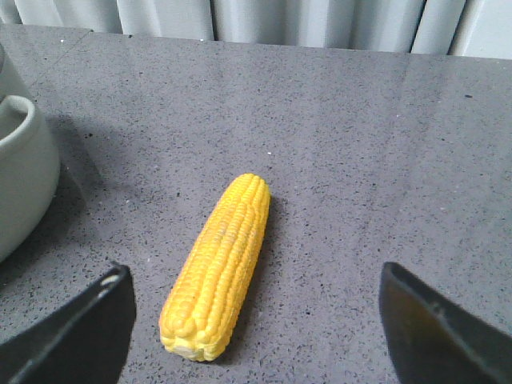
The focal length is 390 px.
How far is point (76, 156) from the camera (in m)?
0.42
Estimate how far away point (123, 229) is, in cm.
35.2
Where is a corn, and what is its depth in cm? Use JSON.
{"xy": [220, 259], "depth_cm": 26.7}
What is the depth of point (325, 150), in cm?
42.4
